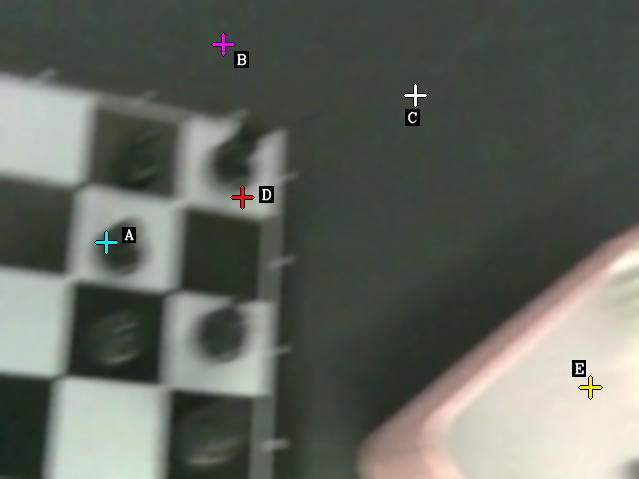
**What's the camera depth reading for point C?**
I'd estimate 35.8 centimetres.

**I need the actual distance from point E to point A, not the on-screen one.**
Around 19.7 centimetres, point to point.

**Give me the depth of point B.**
I'd estimate 33.5 centimetres.

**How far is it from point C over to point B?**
Roughly 8.1 centimetres.

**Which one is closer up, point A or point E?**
Should be point A.

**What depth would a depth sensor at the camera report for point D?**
I'd estimate 29.8 centimetres.

